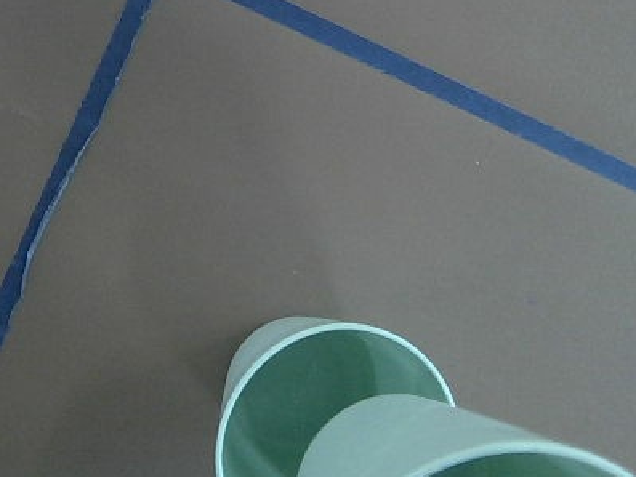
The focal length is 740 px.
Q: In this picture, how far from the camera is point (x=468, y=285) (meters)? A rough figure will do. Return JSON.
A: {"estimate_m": 0.32}
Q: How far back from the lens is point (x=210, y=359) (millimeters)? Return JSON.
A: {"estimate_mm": 303}
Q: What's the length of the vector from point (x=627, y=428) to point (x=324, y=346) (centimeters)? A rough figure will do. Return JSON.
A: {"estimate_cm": 14}
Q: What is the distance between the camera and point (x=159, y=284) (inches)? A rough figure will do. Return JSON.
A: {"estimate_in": 12}
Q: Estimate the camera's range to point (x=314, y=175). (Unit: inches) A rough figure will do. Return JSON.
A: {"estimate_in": 12}
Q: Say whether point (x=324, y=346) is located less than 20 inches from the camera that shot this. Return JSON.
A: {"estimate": true}
